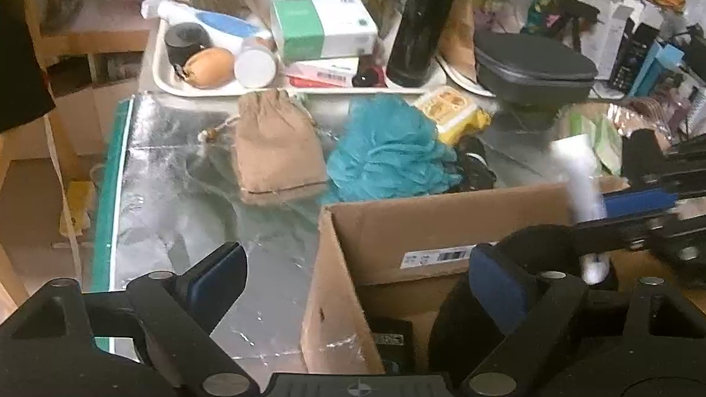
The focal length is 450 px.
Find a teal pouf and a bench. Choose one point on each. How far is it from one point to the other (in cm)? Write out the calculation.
Teal pouf: at (393, 149), depth ≈ 43.8 cm
Bench: at (168, 180), depth ≈ 45.2 cm
Gap in the image plane ≈ 24.0 cm
Depth gap = 45.2 − 43.8 = 1.4 cm
Distance = √(gap in the image plane² + depth gap²) = √(24.0² + 1.4²) = 24.0 cm
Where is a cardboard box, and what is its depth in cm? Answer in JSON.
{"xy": [423, 228], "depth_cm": 28.8}
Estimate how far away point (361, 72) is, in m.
0.630
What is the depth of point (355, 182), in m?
0.463
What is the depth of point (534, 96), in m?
0.648
